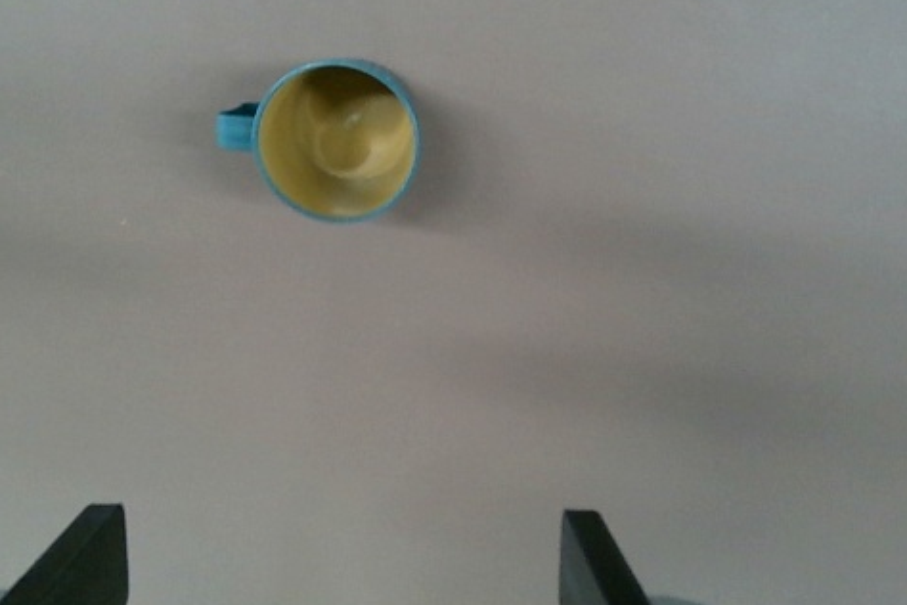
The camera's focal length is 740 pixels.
(1) Tell me whether the cup is left or right of the end effector.
Solution: That's left.
(2) Going 600 millimeters along the direction the fingers point: short of the cup still?
Solution: No.
(3) Relative to the hand, does the handle fall on the left or right?
Solution: Looks like left.
(4) How far must I push the gripper forward so the fingertips line up with the handle? No need to be exact.
Solution: About 231 millimeters, forward only.
